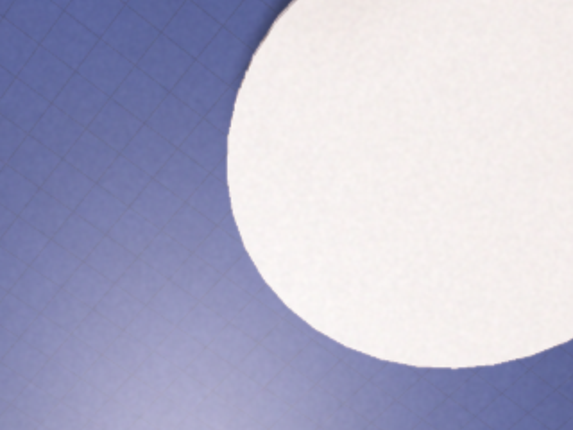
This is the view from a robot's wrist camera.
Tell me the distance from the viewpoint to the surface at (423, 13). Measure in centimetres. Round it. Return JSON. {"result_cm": 18}
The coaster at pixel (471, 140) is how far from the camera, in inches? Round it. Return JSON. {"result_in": 7}
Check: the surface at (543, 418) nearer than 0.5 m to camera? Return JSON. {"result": true}
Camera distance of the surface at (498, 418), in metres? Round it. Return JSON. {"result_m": 0.22}
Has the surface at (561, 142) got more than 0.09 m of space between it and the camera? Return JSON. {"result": true}
